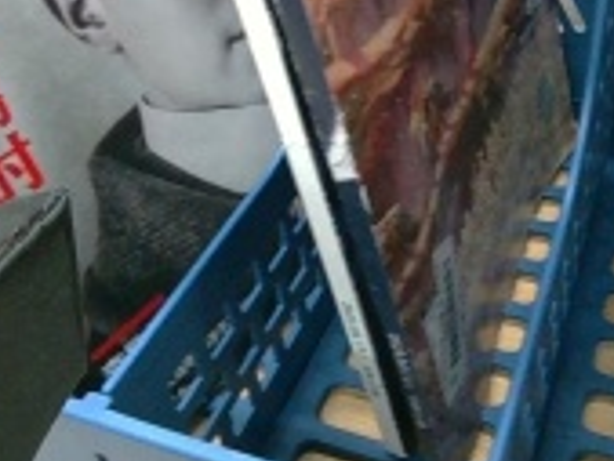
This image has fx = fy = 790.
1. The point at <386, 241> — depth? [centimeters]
It's roughly 18.5 cm from the lens.
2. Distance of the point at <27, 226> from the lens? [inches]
Approximately 3.3 in.
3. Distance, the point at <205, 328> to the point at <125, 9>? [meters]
Approximately 0.101 m.
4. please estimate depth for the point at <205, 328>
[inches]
It's roughly 8.2 in from the lens.
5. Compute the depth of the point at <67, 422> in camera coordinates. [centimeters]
Close to 17.4 cm.
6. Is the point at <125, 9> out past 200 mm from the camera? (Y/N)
Y
